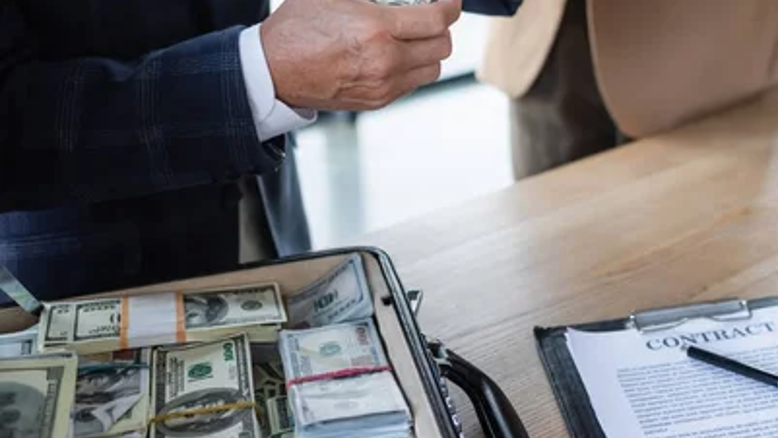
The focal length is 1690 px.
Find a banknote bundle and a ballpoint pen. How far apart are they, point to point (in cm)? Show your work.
Banknote bundle: at (162, 318), depth ≈ 105.6 cm
Ballpoint pen: at (765, 376), depth ≈ 111.5 cm
Difference across the image ≈ 38.7 cm
Depth difference = 111.5 − 105.6 = 5.9 cm
Distance = √(difference across the image² + depth difference²) = √(38.7² + 5.9²) = 39.1 cm
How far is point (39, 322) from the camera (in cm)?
104.2
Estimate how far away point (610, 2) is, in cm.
160.2
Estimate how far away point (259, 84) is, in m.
1.131
